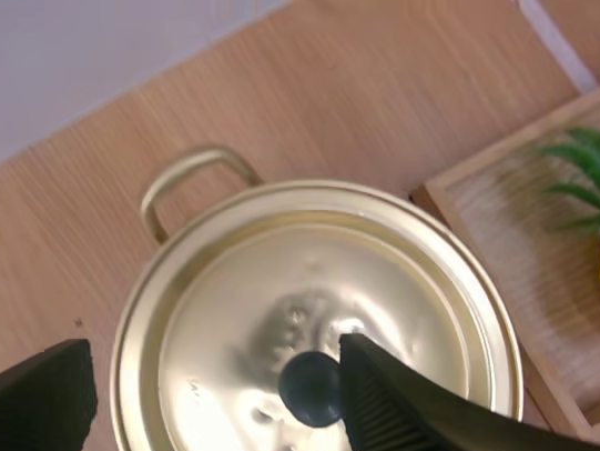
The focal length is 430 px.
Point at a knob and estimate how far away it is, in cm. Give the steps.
Position in the image: (312, 389)
Opposite edges: (307, 351), (312, 426)
Span in pixels = √((312 - 307)² + (426 - 351)²) = 75 px
True span ≈ 2.7 cm
Depth = focal length × true span / span in pixels = 430 × 2.7 / 75 = 15.5 cm
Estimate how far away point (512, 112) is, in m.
0.265
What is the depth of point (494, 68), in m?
0.268
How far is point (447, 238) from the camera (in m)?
0.184
